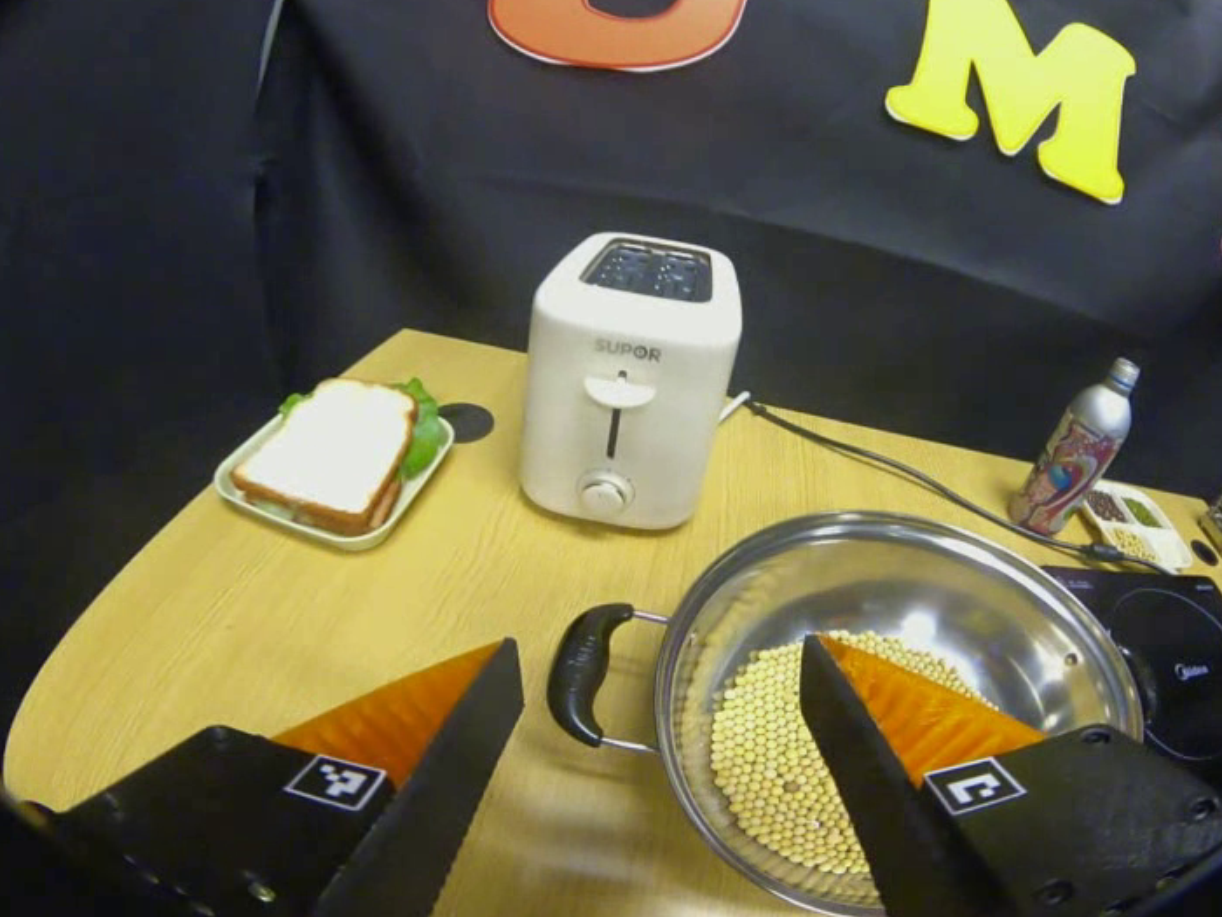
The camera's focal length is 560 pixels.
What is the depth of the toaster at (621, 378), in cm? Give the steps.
Actual size ≈ 11.0 cm
Edge pixels: (527, 364), (727, 395)
Size in the image = √((727 - 527)² + (395 - 364)²) = 202 px
Depth = focal length · actual size / size in the image = 560 · 11.0 / 202 = 30.5 cm
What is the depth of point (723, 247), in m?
0.56
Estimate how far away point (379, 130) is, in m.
0.46
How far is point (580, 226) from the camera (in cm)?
54.9
